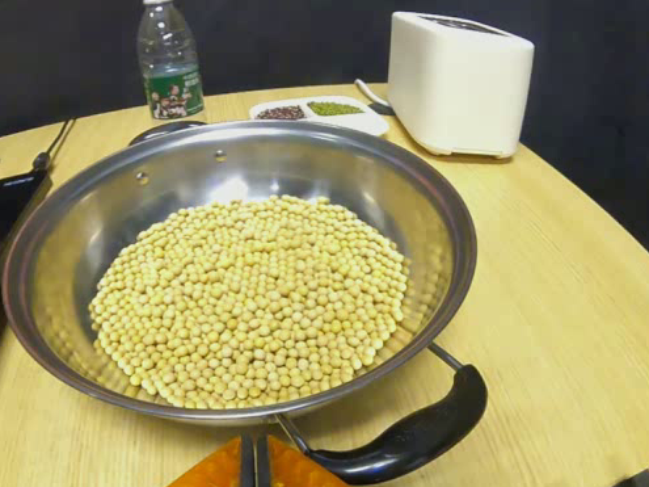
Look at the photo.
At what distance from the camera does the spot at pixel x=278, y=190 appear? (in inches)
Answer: 12.4 inches
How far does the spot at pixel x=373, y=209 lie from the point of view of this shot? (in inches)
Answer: 11.2 inches
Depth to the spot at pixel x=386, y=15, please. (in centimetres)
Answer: 67.3 centimetres
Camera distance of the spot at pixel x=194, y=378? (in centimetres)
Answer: 18.8 centimetres
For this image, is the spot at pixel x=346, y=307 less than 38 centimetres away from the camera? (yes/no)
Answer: yes
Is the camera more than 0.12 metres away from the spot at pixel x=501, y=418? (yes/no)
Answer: yes
